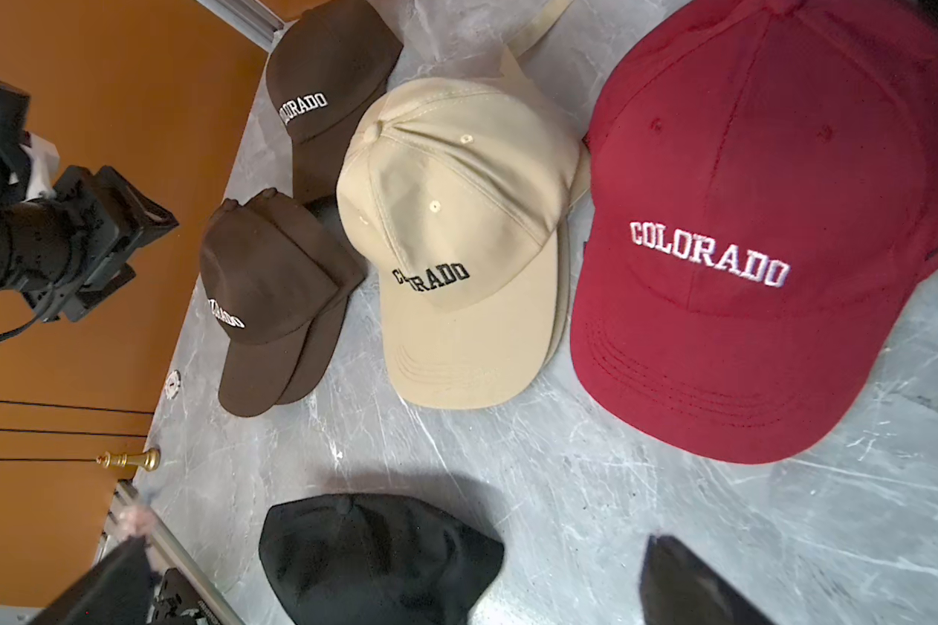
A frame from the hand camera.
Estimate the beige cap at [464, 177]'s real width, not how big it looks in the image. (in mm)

163 millimeters

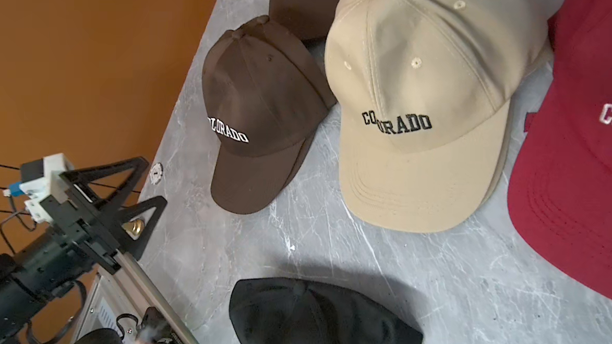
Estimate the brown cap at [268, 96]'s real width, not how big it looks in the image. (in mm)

148 millimeters

